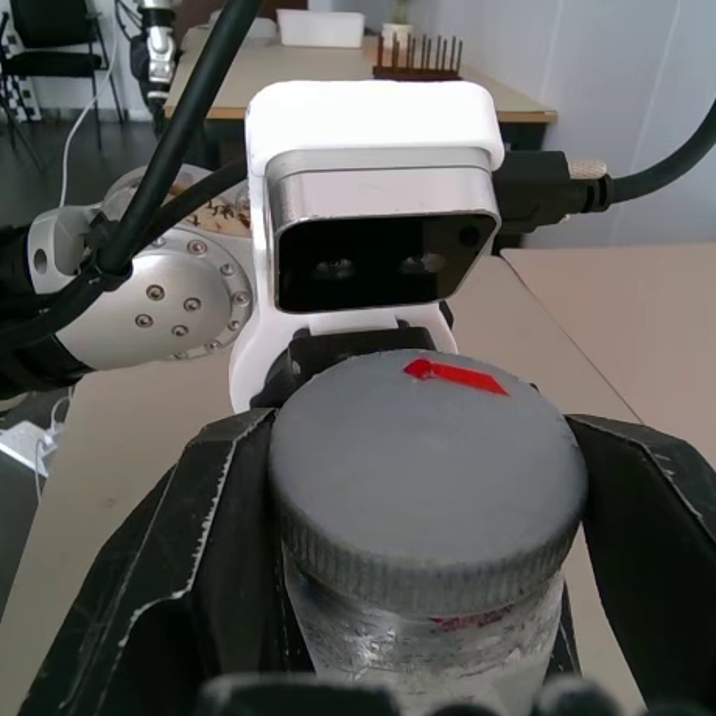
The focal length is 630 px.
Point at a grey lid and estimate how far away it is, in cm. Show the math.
Pixel: (431, 494)
Endpoints: (270, 465), (584, 500)
Apparent size = √((584 − 270)² + (500 − 465)²) = 316 px
True size ≈ 4.3 cm
Depth = focal length × true size ÷ apparent size = 630 × 4.3 ÷ 316 = 8.6 cm
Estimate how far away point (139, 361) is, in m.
0.239
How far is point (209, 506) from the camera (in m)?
0.068
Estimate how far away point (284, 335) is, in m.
0.145
